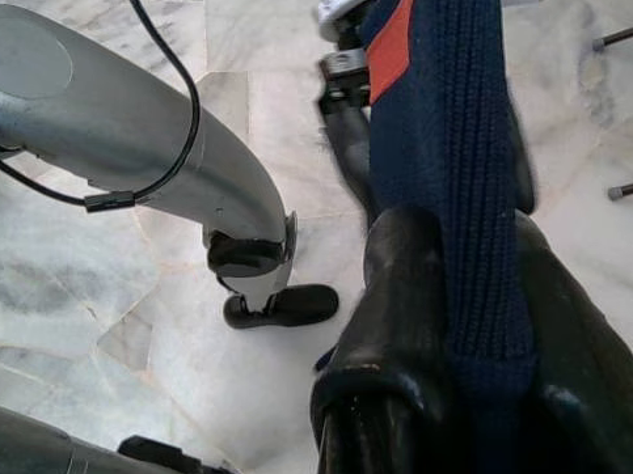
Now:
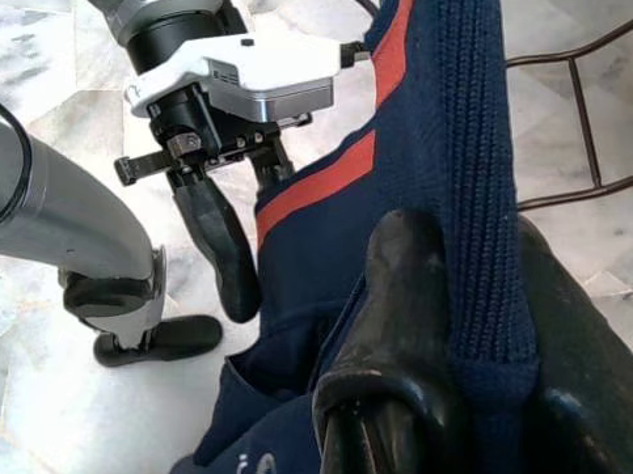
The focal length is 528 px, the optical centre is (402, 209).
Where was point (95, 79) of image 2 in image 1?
[223, 61]
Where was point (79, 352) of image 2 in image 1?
[211, 314]
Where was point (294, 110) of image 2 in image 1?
hidden
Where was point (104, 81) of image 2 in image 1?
[231, 64]
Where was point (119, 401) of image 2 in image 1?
[245, 361]
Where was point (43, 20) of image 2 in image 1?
[180, 9]
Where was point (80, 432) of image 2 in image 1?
[212, 386]
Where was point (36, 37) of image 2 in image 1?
[174, 25]
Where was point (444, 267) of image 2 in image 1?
on the gripper
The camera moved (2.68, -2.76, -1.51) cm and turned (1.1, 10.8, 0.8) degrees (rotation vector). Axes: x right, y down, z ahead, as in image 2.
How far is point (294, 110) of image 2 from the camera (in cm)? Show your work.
In image 1: hidden, so can't triangulate
Depth ≈ 21.1 cm
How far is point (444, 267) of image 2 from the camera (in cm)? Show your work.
In image 1: it moves with the camera, so can't triangulate
Depth ≈ 6.7 cm
